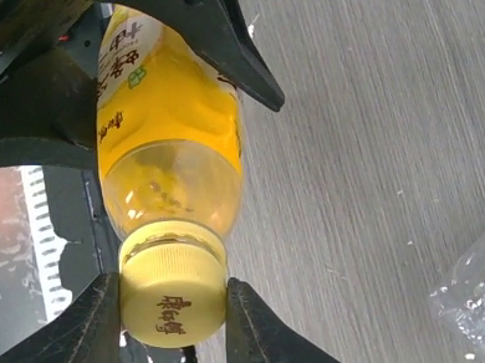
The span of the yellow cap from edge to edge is 2.7cm.
